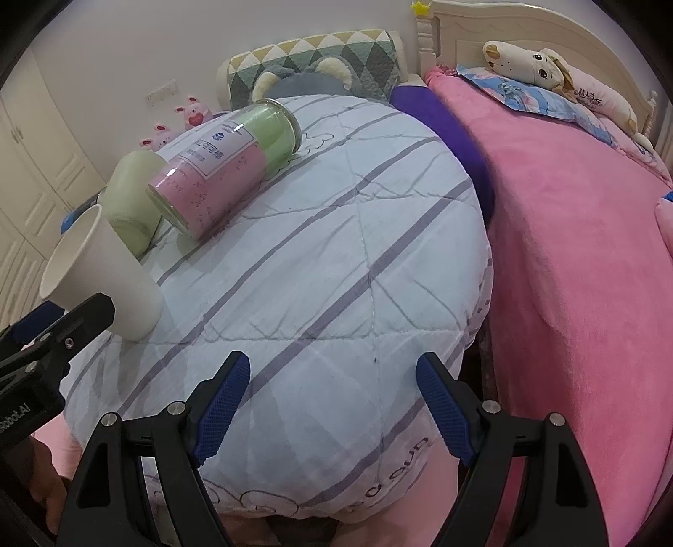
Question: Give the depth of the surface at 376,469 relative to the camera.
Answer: 10.7 centimetres.

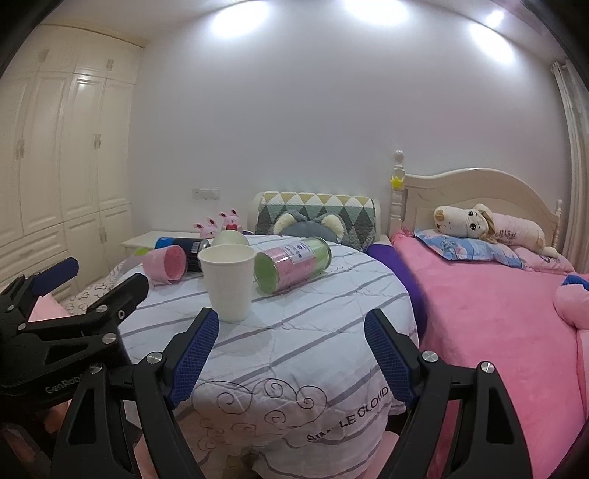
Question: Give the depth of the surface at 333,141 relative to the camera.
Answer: 122.2 centimetres.

